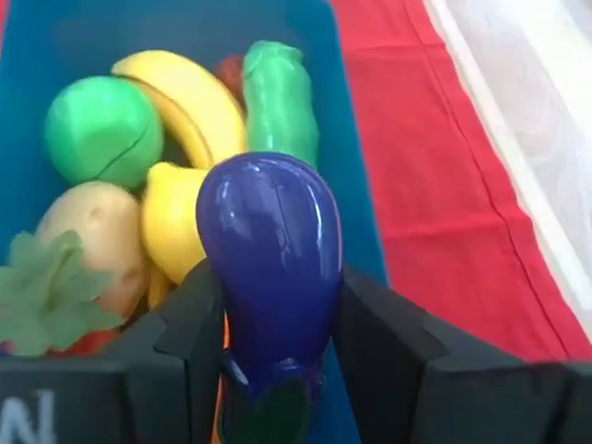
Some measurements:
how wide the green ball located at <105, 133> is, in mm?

47

